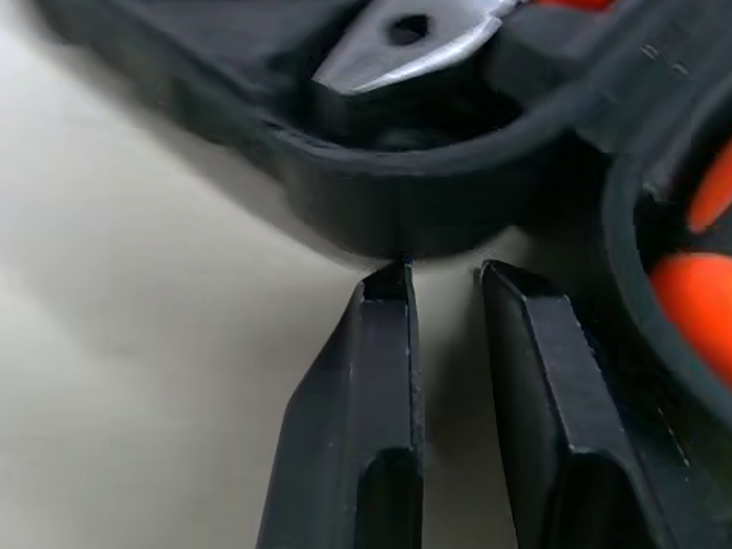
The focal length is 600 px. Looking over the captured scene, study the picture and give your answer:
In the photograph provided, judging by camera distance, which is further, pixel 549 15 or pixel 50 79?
pixel 50 79

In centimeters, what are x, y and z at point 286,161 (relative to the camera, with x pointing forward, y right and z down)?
(8.6, -1.1, -1.6)

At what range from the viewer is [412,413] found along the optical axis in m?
0.062

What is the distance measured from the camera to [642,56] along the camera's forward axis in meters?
0.087

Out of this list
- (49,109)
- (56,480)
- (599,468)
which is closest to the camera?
(599,468)

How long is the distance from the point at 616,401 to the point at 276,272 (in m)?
0.060

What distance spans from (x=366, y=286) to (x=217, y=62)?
0.138 feet

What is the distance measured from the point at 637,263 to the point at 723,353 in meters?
0.016

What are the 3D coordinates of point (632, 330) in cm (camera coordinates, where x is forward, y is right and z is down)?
(6.8, 3.1, 0.7)

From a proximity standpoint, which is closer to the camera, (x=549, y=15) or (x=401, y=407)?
(x=401, y=407)

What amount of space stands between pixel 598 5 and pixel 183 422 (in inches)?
3.67

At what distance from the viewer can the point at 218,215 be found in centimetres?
10.9

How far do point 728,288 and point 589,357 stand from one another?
2.4 cm

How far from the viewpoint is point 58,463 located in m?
0.087

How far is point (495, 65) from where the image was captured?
0.090 metres

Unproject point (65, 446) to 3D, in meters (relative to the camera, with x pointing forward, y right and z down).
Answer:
(0.088, -0.043, 0.025)

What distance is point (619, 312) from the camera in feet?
0.231

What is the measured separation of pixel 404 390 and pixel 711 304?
43 millimetres

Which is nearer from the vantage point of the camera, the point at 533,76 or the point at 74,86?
the point at 533,76

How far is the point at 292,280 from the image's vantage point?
0.341 ft

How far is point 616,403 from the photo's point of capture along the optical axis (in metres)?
0.064

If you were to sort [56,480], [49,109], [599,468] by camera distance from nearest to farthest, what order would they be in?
[599,468]
[56,480]
[49,109]

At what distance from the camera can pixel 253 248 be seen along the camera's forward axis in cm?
10.6
